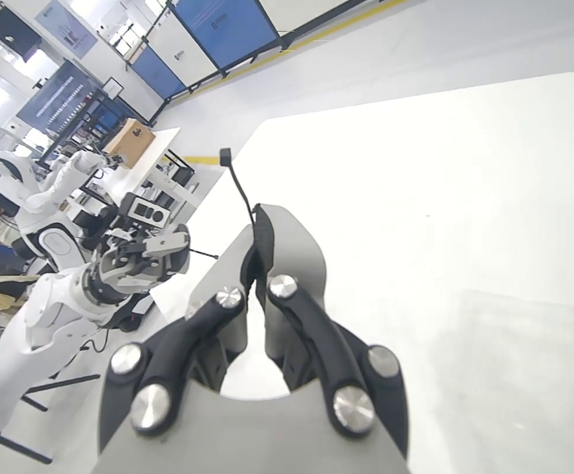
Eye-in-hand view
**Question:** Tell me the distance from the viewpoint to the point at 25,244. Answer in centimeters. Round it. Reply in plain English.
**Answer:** The point at 25,244 lies at roughly 138 cm from the camera.

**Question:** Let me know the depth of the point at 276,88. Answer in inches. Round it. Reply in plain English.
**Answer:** The z-distance from the camera to the point at 276,88 is 92 in.

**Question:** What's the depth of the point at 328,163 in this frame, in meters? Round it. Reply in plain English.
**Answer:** In this image, the depth of the point at 328,163 is roughly 0.51 m.

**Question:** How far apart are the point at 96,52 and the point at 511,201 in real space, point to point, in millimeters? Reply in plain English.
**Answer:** A straight line from the point at 96,52 to the point at 511,201 would be 5674 mm long.

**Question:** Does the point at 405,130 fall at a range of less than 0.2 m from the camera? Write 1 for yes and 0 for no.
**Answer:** 0

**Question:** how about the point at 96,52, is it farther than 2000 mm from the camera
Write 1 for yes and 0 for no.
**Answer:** 1

